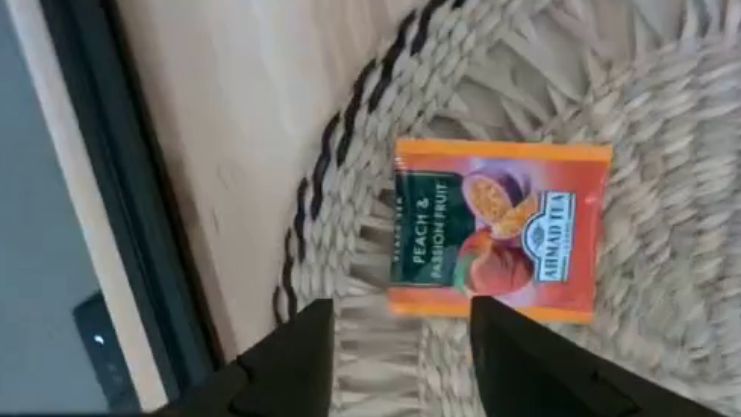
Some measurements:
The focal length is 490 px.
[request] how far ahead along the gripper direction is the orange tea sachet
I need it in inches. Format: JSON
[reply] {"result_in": 2.9}
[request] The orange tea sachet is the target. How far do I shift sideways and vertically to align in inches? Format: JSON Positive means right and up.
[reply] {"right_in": 1.5, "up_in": 0.3}
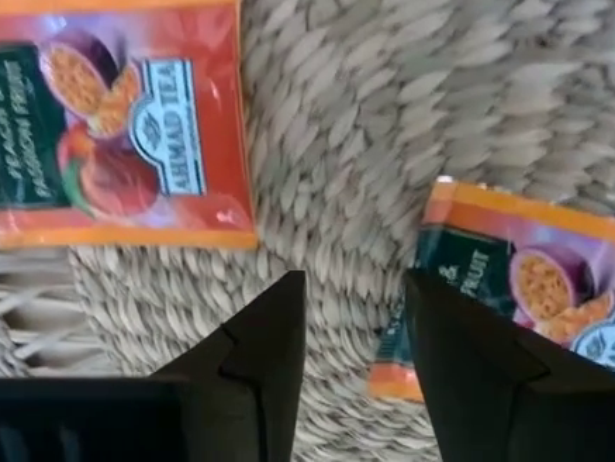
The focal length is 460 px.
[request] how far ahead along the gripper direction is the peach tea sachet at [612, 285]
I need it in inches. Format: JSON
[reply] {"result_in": 0.3}
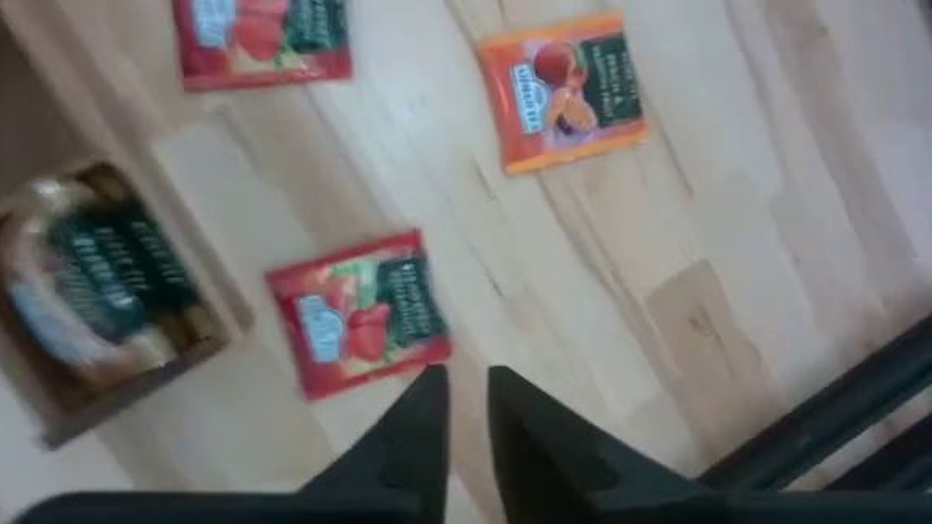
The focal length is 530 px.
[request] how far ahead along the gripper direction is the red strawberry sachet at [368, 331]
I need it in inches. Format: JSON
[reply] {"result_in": 5.3}
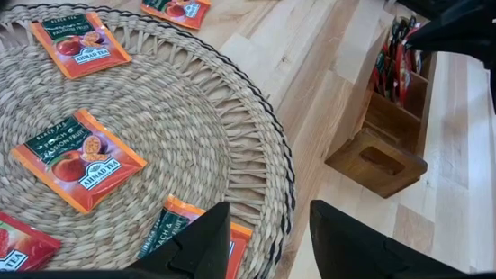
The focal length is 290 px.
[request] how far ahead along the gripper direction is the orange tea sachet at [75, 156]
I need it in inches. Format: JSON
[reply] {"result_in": 4.7}
